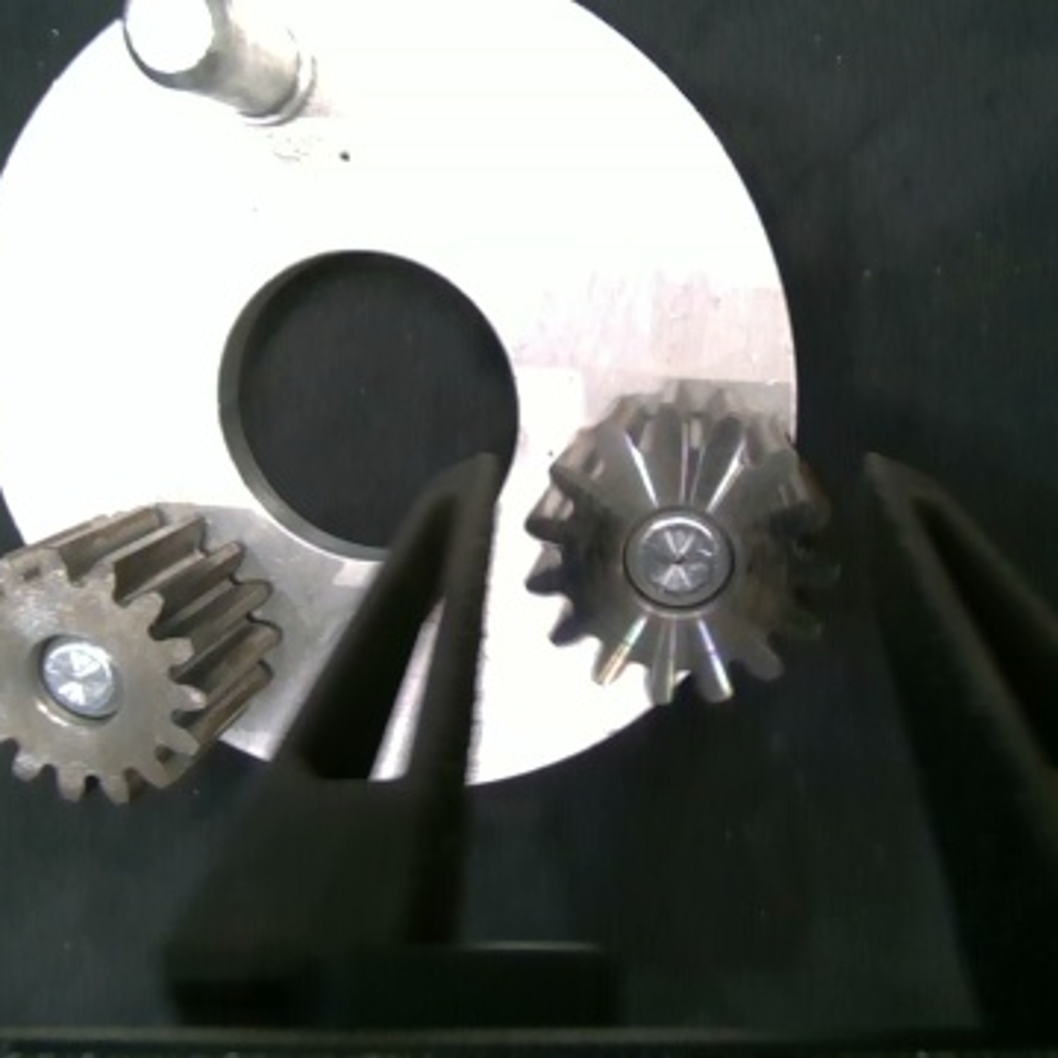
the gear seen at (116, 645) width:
4.0 cm
